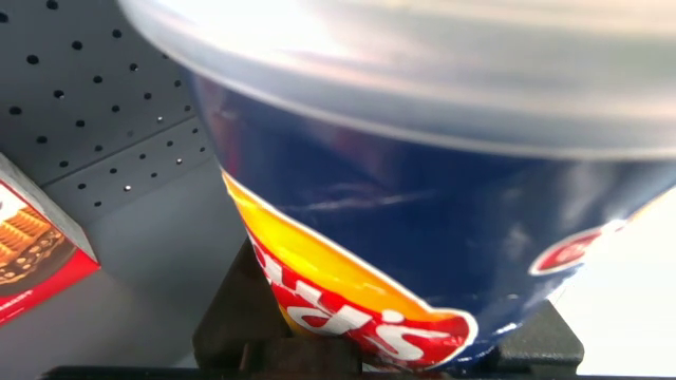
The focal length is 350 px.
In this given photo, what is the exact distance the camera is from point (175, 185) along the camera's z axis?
298 millimetres

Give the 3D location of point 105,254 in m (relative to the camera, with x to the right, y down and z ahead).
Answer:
(-0.172, 0.045, 0.254)

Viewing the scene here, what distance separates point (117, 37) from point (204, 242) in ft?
0.491

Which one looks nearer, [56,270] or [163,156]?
[56,270]

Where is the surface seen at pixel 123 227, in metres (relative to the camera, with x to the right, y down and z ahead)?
(-0.168, 0.026, 0.268)

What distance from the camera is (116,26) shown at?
206 millimetres

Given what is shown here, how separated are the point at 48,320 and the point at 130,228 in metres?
0.077

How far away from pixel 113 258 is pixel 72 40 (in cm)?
14.7

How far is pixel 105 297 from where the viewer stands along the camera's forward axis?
234 mm

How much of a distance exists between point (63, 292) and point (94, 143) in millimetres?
105

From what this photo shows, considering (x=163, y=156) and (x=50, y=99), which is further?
(x=163, y=156)

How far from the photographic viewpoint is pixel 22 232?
0.194 meters

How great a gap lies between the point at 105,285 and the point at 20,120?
116mm

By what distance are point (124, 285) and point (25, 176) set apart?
9.2cm

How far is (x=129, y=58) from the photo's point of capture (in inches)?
8.68

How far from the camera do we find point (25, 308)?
0.733ft

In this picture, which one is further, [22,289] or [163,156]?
[163,156]

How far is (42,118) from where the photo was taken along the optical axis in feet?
0.682

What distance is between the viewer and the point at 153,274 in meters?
0.248

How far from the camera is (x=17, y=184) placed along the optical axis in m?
0.192

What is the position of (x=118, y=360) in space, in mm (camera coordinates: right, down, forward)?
(-136, 103, 212)
